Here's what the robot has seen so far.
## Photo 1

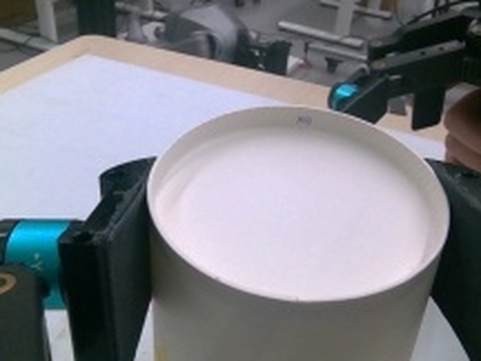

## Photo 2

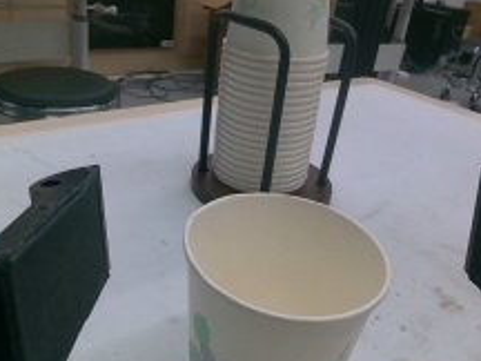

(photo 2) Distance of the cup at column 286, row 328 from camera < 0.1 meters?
no
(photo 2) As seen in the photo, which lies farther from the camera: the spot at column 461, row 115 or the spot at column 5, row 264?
spot at column 461, row 115
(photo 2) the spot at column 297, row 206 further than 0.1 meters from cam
yes
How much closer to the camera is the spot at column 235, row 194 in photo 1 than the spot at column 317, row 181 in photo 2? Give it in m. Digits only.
0.275
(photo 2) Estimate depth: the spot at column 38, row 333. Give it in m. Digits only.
0.073
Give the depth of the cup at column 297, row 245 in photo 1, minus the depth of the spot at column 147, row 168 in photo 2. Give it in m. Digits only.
-0.299
